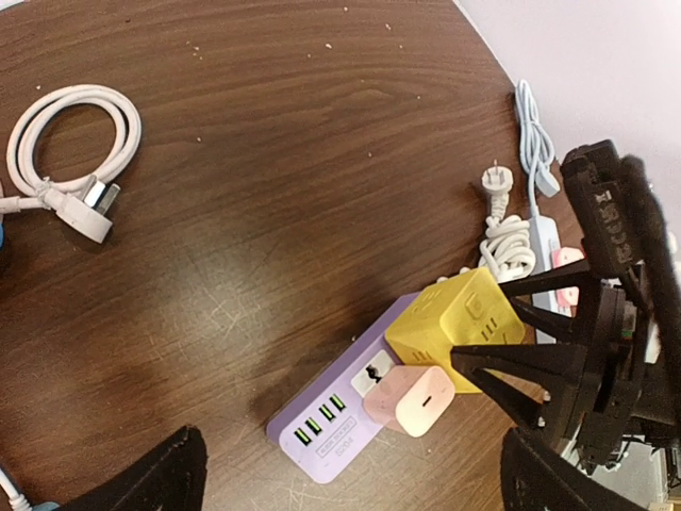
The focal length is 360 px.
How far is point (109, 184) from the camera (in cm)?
20.6
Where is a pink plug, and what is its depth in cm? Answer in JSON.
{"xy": [410, 398], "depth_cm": 19.2}
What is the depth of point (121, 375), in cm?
18.7
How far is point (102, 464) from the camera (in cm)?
16.5
